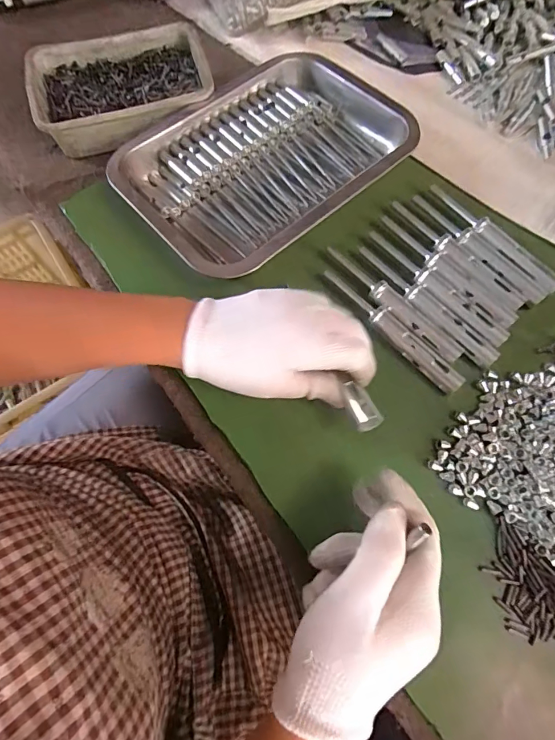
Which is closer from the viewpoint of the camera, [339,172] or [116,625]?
[116,625]

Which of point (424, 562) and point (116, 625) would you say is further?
point (116, 625)

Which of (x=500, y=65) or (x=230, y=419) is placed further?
(x=500, y=65)

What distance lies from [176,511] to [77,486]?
0.330ft

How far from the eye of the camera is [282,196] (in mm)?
405

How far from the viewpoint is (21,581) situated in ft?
0.69

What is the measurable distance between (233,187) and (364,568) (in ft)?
1.15

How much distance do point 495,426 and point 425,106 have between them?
34.5cm

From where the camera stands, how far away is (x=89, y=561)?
275 millimetres

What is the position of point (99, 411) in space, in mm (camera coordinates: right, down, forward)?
(-194, 46, 456)

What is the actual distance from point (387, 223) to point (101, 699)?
385mm

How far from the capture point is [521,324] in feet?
1.15

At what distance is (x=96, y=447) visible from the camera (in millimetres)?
406

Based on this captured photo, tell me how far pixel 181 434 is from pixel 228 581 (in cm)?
16.9

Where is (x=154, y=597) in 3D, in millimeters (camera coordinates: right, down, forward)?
(-98, 181, 332)

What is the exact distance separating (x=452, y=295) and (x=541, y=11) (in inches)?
15.65

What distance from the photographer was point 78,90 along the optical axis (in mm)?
438

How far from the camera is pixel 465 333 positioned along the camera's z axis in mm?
336

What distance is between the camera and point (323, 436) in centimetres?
31.6

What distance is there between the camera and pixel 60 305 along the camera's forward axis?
0.29m

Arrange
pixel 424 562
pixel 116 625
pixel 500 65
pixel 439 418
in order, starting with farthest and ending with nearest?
pixel 500 65 > pixel 439 418 > pixel 116 625 > pixel 424 562

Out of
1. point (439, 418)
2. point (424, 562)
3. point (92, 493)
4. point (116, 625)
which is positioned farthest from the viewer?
point (92, 493)

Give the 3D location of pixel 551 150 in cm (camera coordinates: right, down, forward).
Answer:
(27.2, -21.7, 41.5)
